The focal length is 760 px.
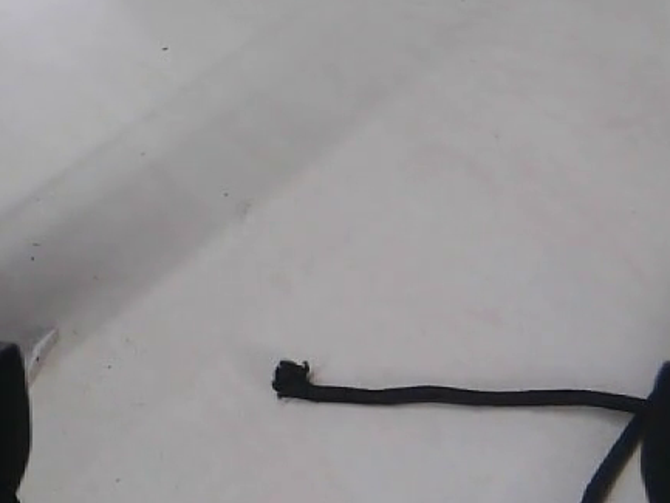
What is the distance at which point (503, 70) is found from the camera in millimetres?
455

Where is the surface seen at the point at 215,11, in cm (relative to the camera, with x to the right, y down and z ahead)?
(-8.7, -17.6, 55.2)

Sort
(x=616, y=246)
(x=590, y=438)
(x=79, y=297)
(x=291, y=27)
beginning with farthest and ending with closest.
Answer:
(x=291, y=27) → (x=79, y=297) → (x=616, y=246) → (x=590, y=438)

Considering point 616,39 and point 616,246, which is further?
point 616,39

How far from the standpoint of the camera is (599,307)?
35.7 cm

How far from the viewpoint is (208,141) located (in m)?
0.475

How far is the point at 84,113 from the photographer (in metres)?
0.517

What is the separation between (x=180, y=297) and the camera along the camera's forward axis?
1.347 feet

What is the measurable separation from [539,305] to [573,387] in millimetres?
43

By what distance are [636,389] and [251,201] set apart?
224mm

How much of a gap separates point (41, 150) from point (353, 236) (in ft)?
0.770

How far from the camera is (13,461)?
11.7cm

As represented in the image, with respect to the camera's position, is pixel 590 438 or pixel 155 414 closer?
pixel 590 438

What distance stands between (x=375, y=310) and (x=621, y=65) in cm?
20.5

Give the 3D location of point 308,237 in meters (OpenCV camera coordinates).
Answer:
(-0.014, -0.008, 0.415)

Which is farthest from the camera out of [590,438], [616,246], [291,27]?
[291,27]

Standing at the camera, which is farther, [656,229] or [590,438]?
[656,229]

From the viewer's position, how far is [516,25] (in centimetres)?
47.5

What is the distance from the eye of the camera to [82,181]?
0.478 metres

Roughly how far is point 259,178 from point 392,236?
3.69 inches

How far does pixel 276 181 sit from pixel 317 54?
109 mm

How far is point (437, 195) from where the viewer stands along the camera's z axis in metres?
0.412

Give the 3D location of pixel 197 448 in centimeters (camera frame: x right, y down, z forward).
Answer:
(-6.4, 9.1, 36.0)
